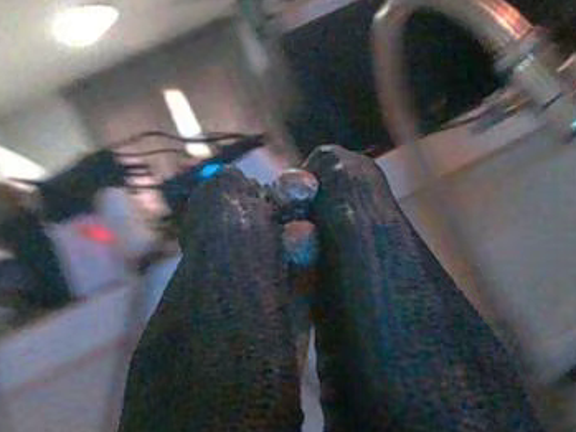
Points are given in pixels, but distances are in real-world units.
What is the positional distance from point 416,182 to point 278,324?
44.1 centimetres

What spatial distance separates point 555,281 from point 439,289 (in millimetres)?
529

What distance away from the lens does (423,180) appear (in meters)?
0.488

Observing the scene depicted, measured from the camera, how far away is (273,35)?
65.4 centimetres

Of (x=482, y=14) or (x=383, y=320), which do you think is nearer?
(x=383, y=320)

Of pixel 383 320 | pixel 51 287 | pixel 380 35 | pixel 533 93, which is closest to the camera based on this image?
pixel 383 320

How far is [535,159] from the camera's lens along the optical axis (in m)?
0.547

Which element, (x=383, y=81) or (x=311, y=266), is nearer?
(x=311, y=266)

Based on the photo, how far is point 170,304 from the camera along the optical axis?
0.070 meters

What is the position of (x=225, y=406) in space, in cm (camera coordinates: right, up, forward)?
(-0.6, -1.7, 6.1)

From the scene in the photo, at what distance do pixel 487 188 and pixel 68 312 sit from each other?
333mm

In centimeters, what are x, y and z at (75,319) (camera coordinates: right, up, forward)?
(-15.3, -7.4, 47.8)

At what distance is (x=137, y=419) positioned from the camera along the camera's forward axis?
6.3cm

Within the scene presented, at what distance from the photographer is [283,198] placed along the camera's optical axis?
9.0 cm

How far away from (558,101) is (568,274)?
0.284 meters

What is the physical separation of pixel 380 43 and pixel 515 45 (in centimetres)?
12.0

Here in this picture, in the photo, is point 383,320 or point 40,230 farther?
point 40,230

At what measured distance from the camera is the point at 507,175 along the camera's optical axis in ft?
1.780

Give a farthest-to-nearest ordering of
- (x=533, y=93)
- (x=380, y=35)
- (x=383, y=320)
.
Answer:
(x=380, y=35)
(x=533, y=93)
(x=383, y=320)

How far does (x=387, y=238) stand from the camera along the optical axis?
0.076 m

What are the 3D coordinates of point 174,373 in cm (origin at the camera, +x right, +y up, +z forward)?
(-1.1, -1.5, 6.4)

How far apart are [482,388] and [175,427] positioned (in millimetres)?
28

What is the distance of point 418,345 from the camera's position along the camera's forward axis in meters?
0.065
